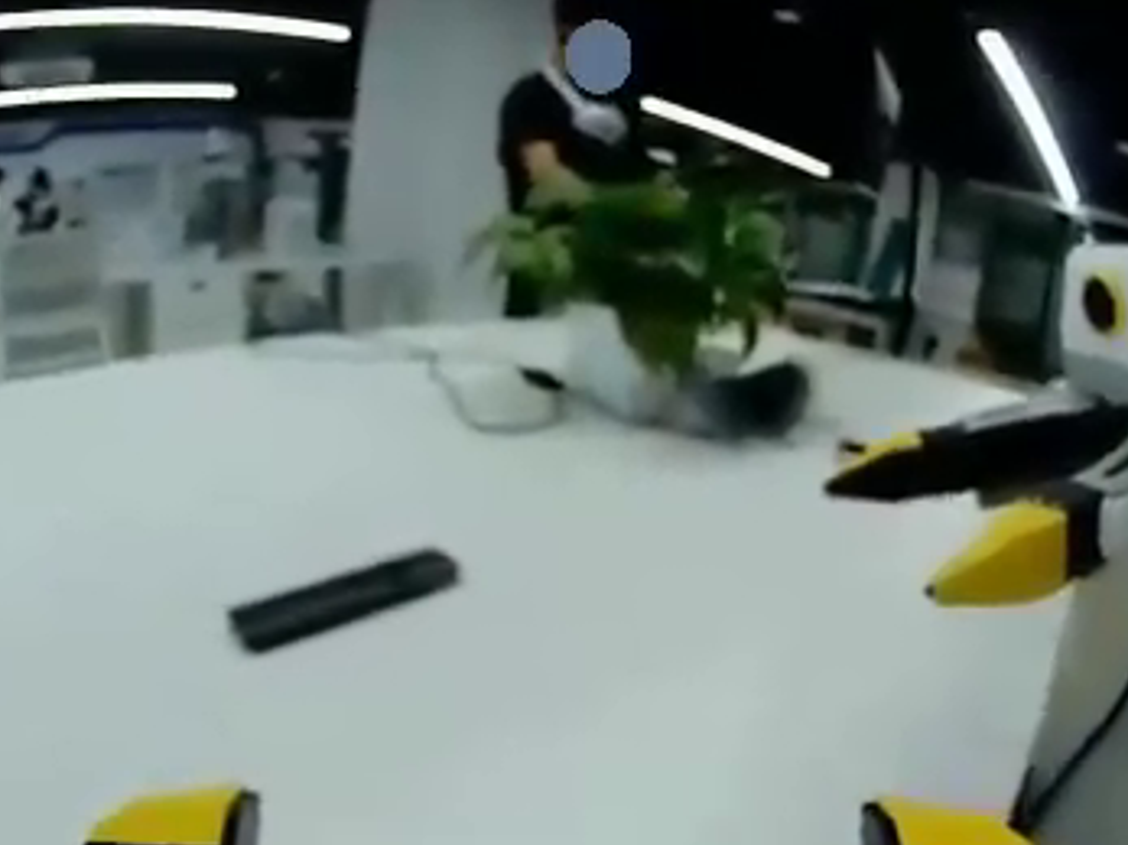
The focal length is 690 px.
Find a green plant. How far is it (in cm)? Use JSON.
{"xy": [681, 255], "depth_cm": 72.0}
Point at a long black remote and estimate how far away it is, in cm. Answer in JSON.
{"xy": [284, 619], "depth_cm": 36.1}
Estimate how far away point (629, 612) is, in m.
0.426
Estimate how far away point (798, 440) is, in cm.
81.5
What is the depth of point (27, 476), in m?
0.510
